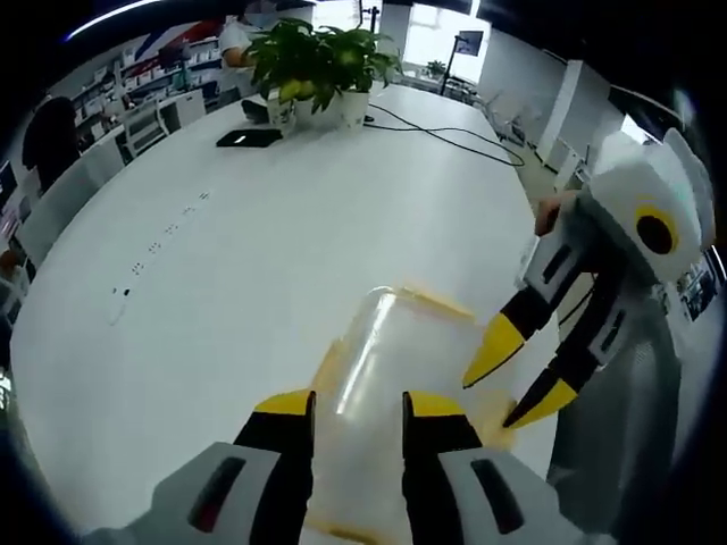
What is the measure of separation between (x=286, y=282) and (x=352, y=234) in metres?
0.11

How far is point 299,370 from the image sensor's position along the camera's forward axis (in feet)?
0.67

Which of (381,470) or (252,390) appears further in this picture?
(252,390)

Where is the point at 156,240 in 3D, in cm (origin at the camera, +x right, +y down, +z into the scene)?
(-32.2, -6.6, 27.4)

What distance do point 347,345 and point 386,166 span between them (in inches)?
14.15

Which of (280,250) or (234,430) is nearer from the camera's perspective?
(234,430)

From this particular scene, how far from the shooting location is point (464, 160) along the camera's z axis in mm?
510

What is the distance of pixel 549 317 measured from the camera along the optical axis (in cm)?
10.1

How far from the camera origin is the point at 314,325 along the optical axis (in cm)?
23.2

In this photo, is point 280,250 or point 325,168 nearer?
point 280,250

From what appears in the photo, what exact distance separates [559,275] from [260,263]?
28.4cm

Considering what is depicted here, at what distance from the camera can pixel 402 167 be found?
0.43 m

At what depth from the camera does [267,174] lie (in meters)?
0.38

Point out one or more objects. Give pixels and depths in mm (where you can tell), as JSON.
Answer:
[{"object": "clear plastic food container", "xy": [381, 386]}, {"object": "black cable", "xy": [443, 131]}, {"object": "green potted plant", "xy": [311, 61]}, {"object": "long white oval counter", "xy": [228, 250], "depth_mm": 275}]

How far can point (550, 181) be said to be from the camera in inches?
107.87

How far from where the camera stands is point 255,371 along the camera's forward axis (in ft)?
0.65

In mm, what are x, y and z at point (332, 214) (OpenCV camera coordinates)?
(-39, -95, 329)

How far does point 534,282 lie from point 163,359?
1.073ft
